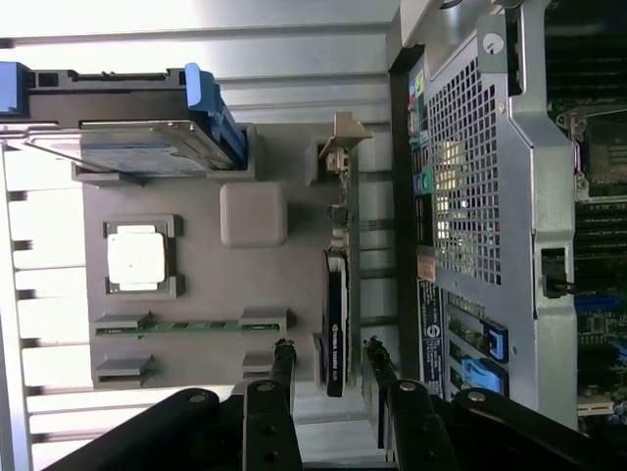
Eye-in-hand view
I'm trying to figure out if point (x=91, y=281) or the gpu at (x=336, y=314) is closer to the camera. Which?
The gpu at (x=336, y=314).

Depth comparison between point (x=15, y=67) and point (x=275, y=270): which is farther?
Point (x=275, y=270).

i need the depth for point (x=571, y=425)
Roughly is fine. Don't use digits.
Fifteen centimetres.

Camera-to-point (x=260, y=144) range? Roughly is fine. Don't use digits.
Twenty-nine centimetres.

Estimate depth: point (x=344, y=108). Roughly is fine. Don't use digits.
Thirty-one centimetres.

